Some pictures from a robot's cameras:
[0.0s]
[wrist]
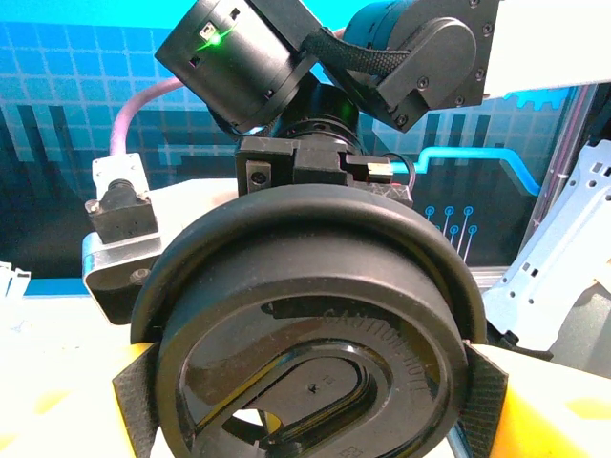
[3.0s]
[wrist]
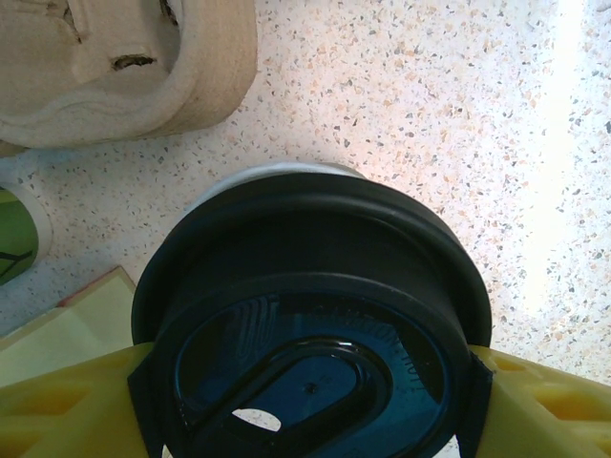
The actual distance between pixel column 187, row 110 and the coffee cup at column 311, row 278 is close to 3.5 inches.
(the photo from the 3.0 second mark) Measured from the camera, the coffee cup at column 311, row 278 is 2.6 inches away.
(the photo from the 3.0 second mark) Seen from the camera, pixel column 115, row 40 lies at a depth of 6.1 inches.
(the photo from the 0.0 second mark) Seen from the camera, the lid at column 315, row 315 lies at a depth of 3.3 inches.
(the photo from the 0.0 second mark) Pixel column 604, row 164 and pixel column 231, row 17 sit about 12.7 inches from each other.
